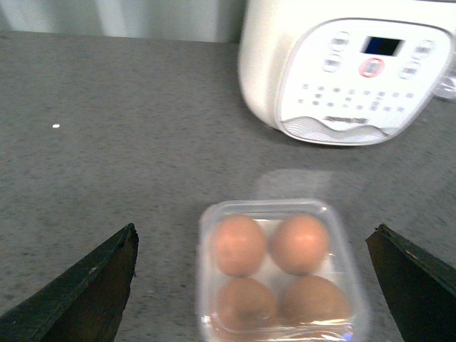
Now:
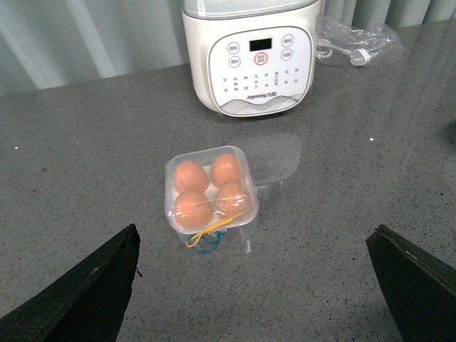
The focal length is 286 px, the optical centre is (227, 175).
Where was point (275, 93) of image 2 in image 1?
[364, 121]
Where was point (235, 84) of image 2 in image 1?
[317, 96]
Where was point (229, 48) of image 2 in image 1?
[333, 41]
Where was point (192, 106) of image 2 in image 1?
[228, 105]
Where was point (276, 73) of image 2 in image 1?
[381, 93]
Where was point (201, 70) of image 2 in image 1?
[270, 63]
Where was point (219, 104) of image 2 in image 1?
[283, 118]
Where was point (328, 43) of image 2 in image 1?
hidden
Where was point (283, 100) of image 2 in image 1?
[370, 131]
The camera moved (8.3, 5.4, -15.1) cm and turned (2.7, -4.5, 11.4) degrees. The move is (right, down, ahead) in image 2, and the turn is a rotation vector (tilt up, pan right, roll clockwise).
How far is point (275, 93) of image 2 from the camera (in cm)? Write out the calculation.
In image 1: (364, 121)
Lens distortion: small
Without the rotation = (364, 121) rotated by (-2.7, 4.5, -11.4) degrees = (378, 104)
Parallax in x = 378 - 275 = 103 px
Pixels from centre = 378 - 227 = 151 px
Depth = (focal length * move right - pixels from centre * move ahead) / parallax = (286 * 8.3 - 151 * (-15.1)) / 103 = (2373.8 - (-2280.1)) / 103 = 4653.9 / 103 = 45.2 cm
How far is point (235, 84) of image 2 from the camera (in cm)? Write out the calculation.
In image 1: (317, 96)
Lens distortion: small
Without the rotation = (317, 96) rotated by (-2.7, 4.5, -11.4) degrees = (324, 90)
Parallax in x = 324 - 235 = 89 px
Pixels from centre = 324 - 227 = 97 px
Depth = (focal length * move right - pixels from centre * move ahead) / parallax = (286 * 8.3 - 97 * (-15.1)) / 89 = (2373.8 - (-1464.7)) / 89 = 3838.5 / 89 = 43.1 cm
